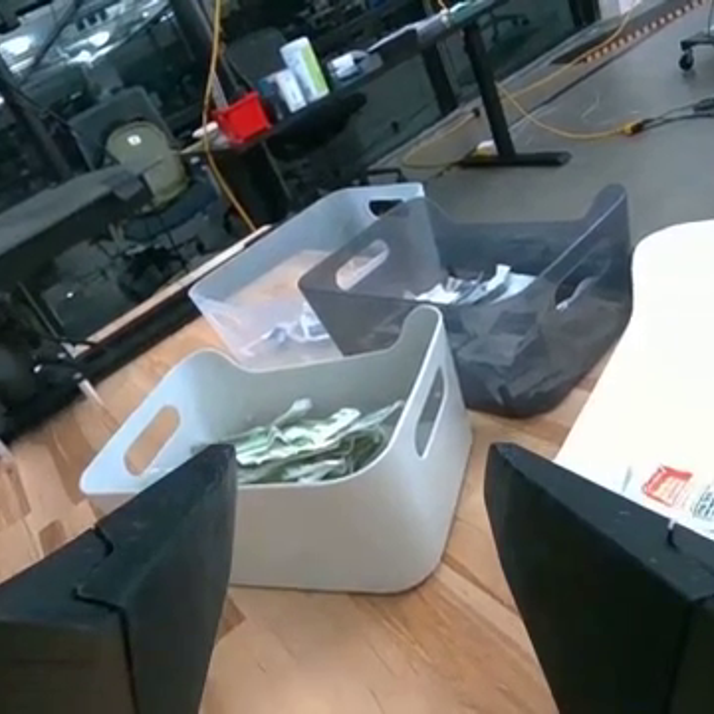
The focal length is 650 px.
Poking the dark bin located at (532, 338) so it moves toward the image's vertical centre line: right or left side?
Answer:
right
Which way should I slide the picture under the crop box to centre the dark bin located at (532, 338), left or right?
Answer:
left
